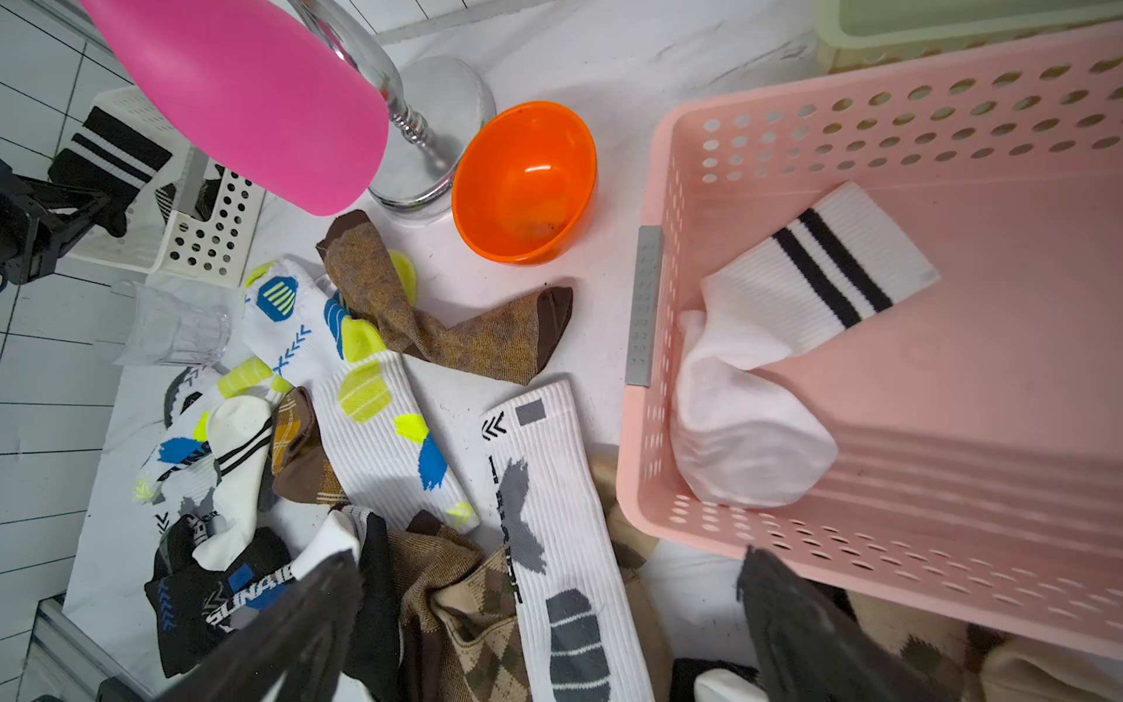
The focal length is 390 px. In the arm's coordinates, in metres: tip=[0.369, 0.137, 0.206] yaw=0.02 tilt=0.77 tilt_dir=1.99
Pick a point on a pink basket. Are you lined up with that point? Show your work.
Pink basket: at (912, 536)
Spot straight below the gripper: (623, 514)
Error right in the image ~ 0.141 m
Error up in the image ~ -0.012 m
Image right, in the arm's axes = (cos(yaw), sin(yaw)) = (cos(0.02), sin(0.02)) = (1.000, 0.020)
Image up, in the arm's axes = (-sin(yaw), cos(yaw)) = (-0.020, 1.000)
Move = error right * image right + error up * image up = 0.141 * (1.000, 0.020) + (-0.012) * (-0.020, 1.000) = (0.141, -0.009) m
New position = tip + move = (0.369, 0.137) + (0.141, -0.009) = (0.510, 0.128) m
Length of the move = sqrt(0.141**2 + (-0.009)**2) = 0.141 m
Lined up (within 0.02 m)? 0.141 >= 0.02, so no
